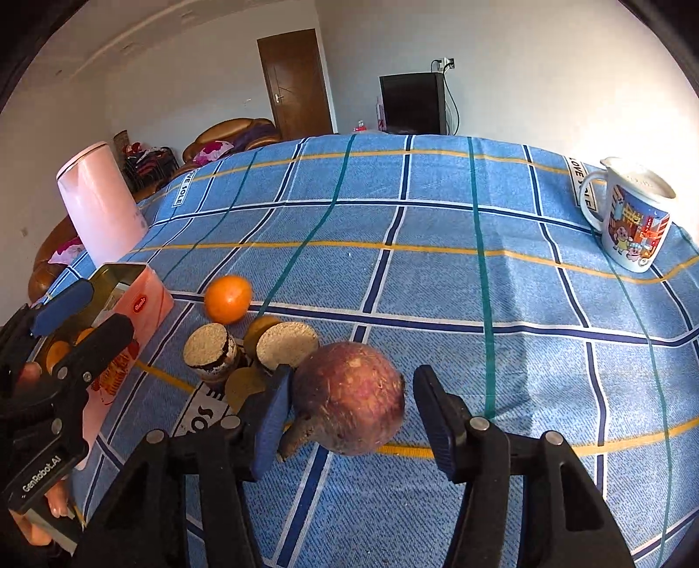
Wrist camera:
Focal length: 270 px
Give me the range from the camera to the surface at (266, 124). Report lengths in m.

2.91

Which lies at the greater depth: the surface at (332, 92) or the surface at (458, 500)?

surface at (332, 92)

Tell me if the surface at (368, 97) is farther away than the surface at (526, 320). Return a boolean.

true

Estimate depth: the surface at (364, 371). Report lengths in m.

0.10

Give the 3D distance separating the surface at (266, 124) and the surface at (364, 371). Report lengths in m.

3.87

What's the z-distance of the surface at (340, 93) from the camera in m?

2.95

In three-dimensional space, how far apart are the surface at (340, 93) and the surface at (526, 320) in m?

4.07

